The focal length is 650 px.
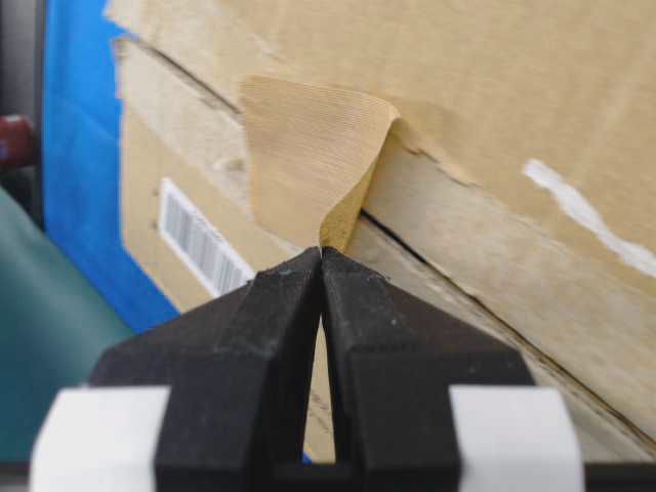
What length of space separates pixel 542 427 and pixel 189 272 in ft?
0.629

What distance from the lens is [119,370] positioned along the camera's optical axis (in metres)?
0.069

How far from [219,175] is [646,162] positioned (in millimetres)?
133

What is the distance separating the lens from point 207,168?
0.698 feet

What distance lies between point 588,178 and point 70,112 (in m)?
0.495

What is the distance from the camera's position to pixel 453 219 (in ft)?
0.458

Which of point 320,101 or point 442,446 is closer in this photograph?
point 442,446

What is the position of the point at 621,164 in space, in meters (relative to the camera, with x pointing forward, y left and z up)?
(0.110, -0.052, 0.013)

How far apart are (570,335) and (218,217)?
0.125m

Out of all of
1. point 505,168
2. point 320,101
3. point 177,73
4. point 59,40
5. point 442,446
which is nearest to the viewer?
point 442,446

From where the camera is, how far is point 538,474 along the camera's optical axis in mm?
60

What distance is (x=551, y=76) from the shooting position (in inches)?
4.58

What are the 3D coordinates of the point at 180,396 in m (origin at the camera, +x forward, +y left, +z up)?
(0.066, 0.014, -0.016)

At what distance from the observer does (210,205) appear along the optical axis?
0.217 metres

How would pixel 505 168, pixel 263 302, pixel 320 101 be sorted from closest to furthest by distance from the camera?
1. pixel 263 302
2. pixel 505 168
3. pixel 320 101

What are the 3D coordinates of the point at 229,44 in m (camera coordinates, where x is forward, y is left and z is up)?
(0.187, 0.025, 0.056)

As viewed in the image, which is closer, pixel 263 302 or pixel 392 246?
pixel 263 302

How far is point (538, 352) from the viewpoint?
13.3 cm

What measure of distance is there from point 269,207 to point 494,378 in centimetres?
12.7

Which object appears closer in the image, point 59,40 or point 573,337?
point 573,337

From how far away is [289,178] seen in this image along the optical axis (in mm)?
180

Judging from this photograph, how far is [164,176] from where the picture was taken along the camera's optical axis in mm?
237
